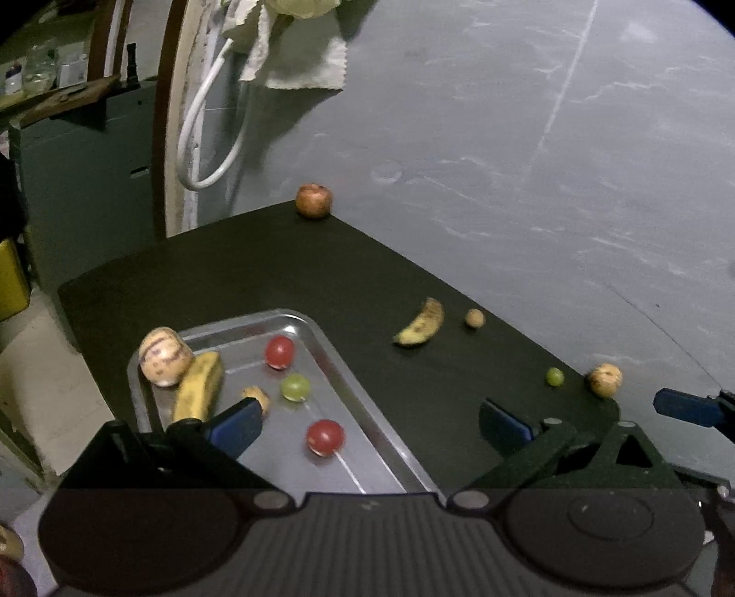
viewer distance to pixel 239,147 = 61.1 cm
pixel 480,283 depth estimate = 52.0 cm
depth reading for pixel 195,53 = 45.4 cm
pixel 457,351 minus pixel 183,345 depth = 16.1 cm
